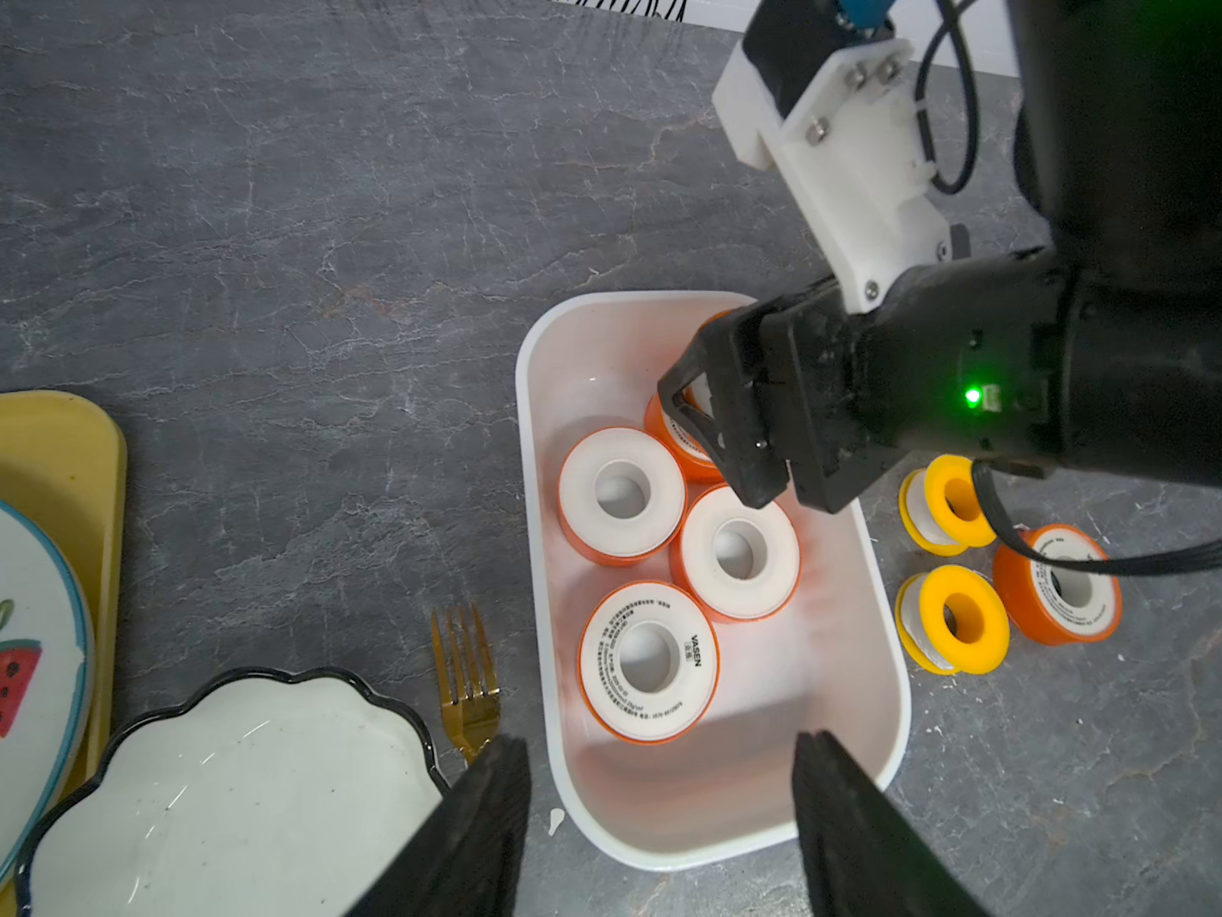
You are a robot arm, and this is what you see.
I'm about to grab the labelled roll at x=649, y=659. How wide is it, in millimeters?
69mm
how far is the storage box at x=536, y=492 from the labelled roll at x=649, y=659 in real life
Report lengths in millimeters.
99mm
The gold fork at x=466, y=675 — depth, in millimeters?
255mm
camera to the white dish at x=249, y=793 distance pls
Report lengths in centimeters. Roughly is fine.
22cm
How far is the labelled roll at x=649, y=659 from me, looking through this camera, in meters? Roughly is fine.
0.26m
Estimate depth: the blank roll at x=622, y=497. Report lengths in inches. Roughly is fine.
11in
